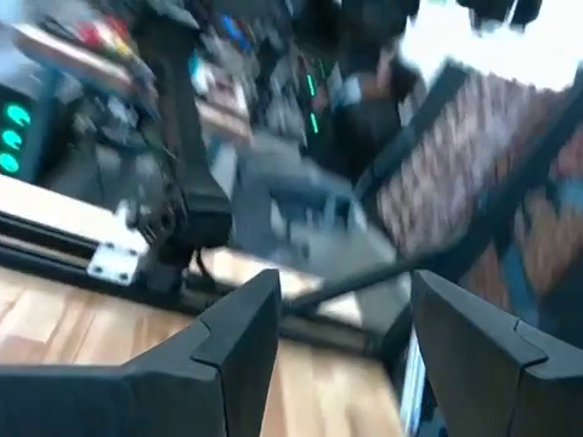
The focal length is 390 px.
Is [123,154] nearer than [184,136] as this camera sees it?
No

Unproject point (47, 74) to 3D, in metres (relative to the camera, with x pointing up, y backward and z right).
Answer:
(0.469, -1.322, -0.791)

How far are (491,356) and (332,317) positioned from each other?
1.920 ft

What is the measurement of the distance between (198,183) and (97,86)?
3.427 ft

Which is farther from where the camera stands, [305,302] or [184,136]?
[305,302]

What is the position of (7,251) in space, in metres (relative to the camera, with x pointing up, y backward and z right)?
(-0.037, -0.446, -0.310)

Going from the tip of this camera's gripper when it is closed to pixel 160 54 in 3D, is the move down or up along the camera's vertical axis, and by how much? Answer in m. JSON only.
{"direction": "up", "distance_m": 0.220}

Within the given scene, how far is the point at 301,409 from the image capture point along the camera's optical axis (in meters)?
0.465

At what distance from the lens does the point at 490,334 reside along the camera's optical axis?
0.221ft

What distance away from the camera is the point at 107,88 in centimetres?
129.4

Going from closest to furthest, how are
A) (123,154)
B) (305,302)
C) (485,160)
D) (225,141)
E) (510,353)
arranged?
(510,353), (305,302), (225,141), (123,154), (485,160)

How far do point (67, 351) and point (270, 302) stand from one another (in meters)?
0.395

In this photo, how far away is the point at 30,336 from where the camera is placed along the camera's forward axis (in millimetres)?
394

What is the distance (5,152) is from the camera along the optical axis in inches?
67.89

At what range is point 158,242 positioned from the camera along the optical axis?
0.474m

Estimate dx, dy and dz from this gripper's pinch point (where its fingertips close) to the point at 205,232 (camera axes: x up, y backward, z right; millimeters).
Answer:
(4, -352, -115)

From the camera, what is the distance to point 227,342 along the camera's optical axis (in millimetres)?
65

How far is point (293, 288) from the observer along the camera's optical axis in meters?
0.667

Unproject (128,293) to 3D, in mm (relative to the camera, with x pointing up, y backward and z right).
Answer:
(-91, -487, -197)

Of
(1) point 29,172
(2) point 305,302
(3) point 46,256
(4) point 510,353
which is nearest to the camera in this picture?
(4) point 510,353

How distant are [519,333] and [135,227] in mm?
574

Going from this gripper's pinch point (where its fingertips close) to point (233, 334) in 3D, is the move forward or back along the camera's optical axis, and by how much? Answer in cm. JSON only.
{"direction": "back", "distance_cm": 4.0}

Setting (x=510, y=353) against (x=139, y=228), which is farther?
(x=139, y=228)

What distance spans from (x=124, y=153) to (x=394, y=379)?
85.76 inches

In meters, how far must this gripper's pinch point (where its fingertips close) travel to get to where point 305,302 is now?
0.451

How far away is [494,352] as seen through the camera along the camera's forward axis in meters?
0.065

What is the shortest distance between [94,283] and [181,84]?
26.0 centimetres
